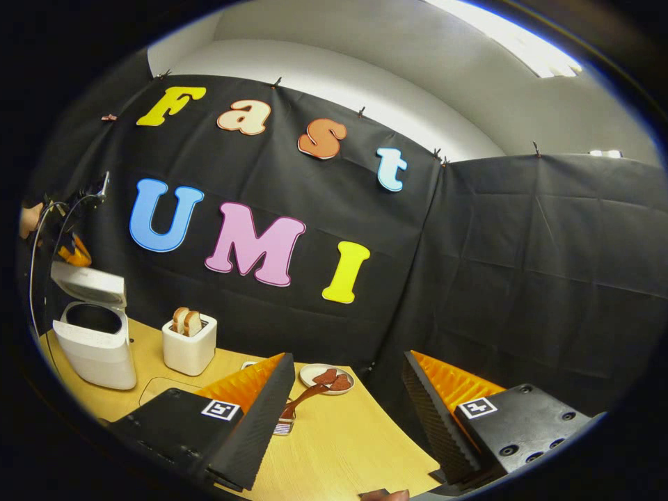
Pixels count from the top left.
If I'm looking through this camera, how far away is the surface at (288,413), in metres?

about 0.372m

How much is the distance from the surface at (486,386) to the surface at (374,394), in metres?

about 1.175m

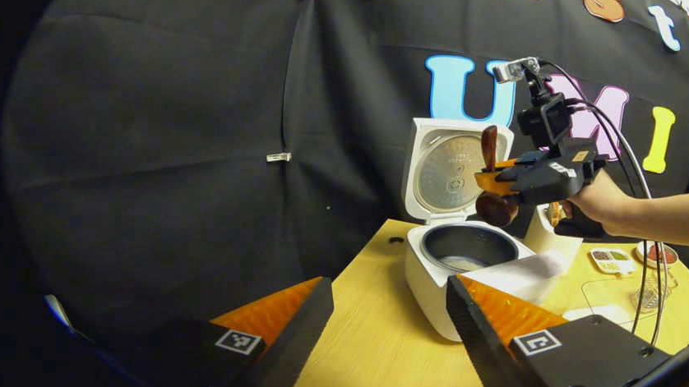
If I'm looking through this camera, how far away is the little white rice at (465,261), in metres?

about 0.570m

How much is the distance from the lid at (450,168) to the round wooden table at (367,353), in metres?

about 0.452m

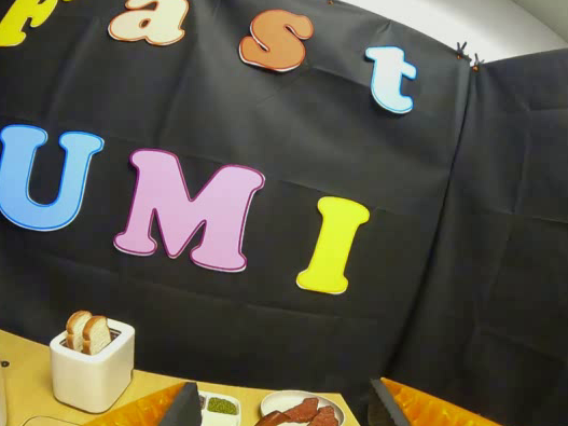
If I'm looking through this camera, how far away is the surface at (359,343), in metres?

about 0.987m

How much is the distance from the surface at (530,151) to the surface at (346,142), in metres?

about 0.588m

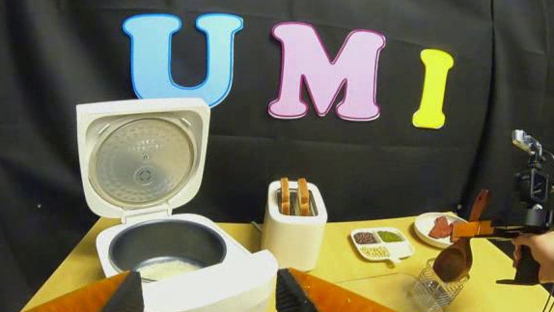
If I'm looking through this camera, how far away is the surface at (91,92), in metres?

about 0.735m

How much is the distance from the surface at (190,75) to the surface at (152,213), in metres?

about 0.444m

